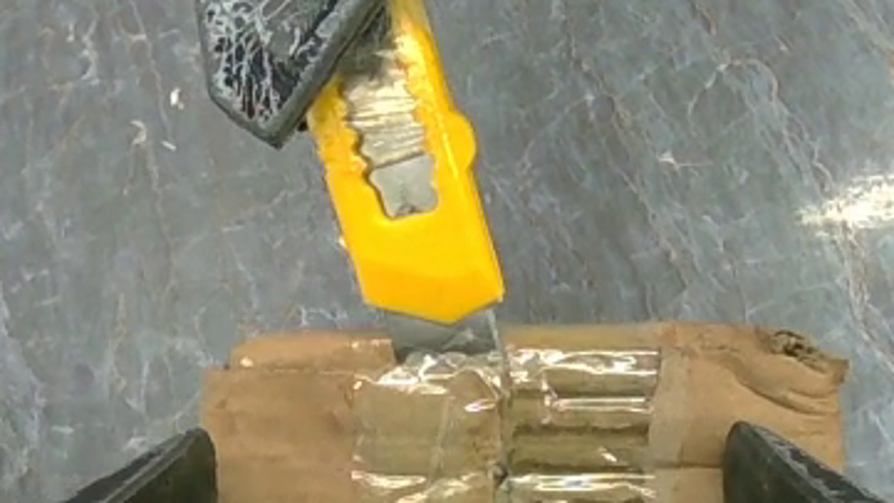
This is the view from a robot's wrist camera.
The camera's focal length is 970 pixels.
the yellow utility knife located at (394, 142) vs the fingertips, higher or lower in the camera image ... Higher.
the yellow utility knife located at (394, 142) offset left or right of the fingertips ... Left 0.4 in.
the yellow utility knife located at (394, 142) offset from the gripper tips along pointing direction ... 1.4 in.
